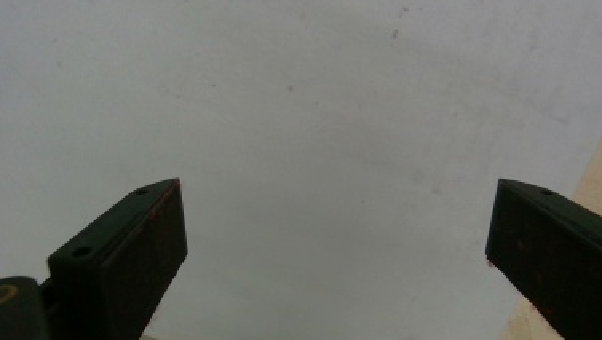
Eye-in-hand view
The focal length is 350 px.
Along the camera's viewing axis, the spot at (277, 34) is 16.9 cm out.
In this image, the depth of the spot at (420, 15) is roughly 16.3 cm.
The spot at (425, 7) sits 16.3 cm from the camera.
From the viewpoint of this photo, the spot at (524, 128) is 17.1 cm away.
Seen from the camera, the spot at (170, 299) lies at a depth of 20.2 cm.
The distance from the spot at (524, 128) to the spot at (277, 34) is 13.1 cm.
The segment joining the spot at (74, 130) and the spot at (58, 39) has a length of 4.7 cm.
